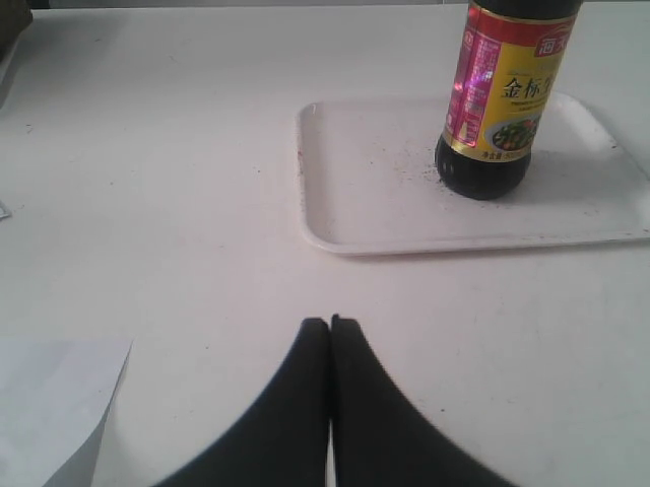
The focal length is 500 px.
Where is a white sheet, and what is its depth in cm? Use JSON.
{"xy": [51, 407], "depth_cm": 25.2}
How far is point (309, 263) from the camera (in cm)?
32.3
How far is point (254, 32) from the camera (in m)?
0.60
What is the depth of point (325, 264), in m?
0.32
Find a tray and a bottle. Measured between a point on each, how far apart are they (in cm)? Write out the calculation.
Tray: pixel (354, 192), depth ≈ 37.5 cm
Bottle: pixel (503, 96), depth ≈ 30.7 cm
Difference in the image plane ≈ 10.1 cm
Depth difference = 37.5 - 30.7 = 6.8 cm
Total distance = √(difference in the image plane² + depth difference²) = √(10.1² + 6.8²) = 12.2 cm
